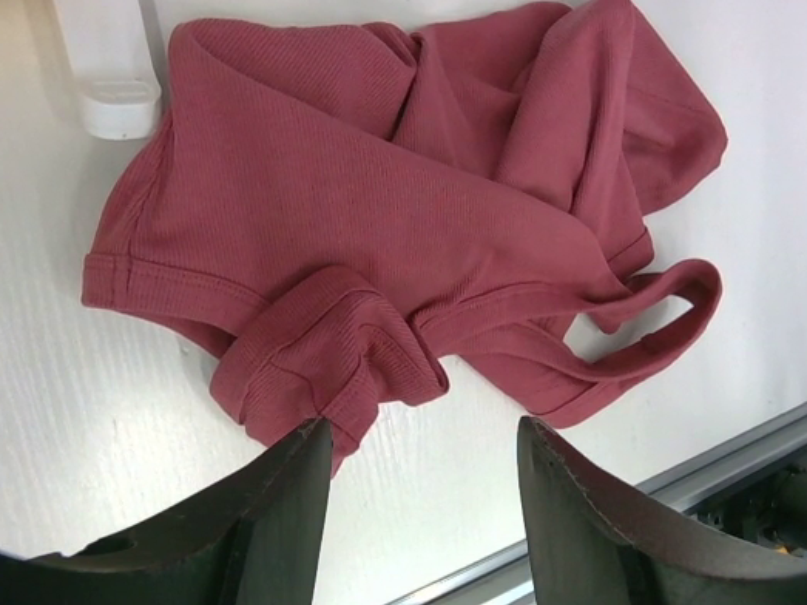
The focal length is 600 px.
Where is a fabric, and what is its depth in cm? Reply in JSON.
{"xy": [357, 204], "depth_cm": 24.9}
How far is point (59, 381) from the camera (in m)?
0.244
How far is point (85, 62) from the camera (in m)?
0.216
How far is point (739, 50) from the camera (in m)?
0.415
